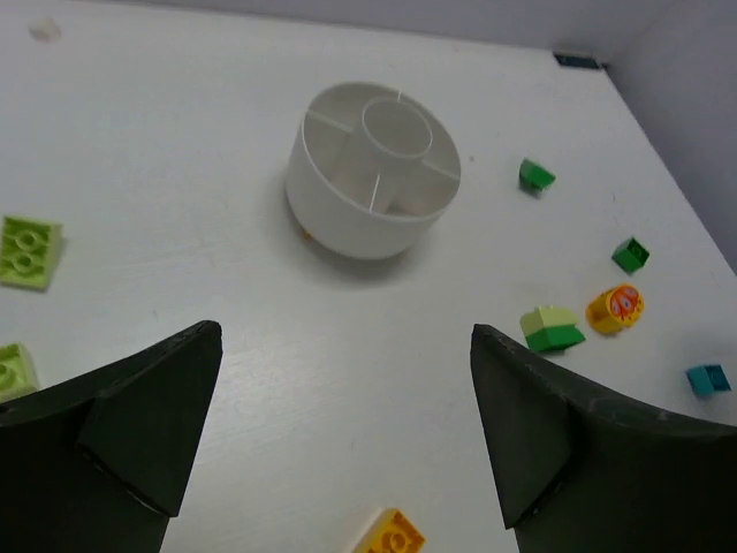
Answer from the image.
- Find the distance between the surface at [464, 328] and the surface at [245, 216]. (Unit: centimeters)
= 23.9
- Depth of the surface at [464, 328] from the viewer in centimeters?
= 45.2
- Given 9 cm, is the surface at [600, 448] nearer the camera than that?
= Yep
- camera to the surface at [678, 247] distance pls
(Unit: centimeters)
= 64.1
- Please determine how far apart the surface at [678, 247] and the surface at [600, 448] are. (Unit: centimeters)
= 71.4
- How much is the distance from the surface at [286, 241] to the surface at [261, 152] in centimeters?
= 10.3
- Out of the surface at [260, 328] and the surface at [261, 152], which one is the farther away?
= surface at [261, 152]
